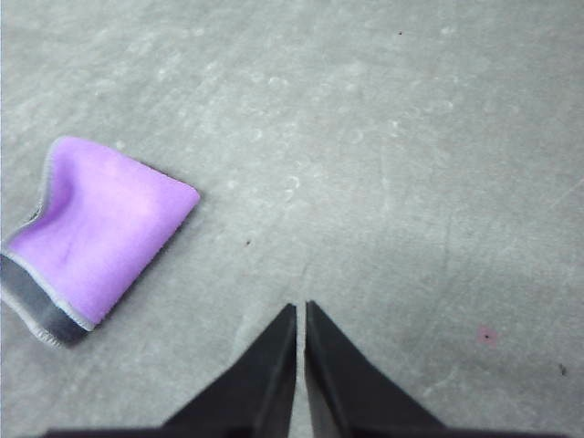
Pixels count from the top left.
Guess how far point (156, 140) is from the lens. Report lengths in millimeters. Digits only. 362
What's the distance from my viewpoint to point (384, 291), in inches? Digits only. 9.8
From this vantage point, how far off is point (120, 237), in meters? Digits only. 0.282
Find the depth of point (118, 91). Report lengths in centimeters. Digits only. 41.4
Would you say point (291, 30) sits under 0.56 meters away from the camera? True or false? True.
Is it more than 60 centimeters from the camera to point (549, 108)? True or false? False.
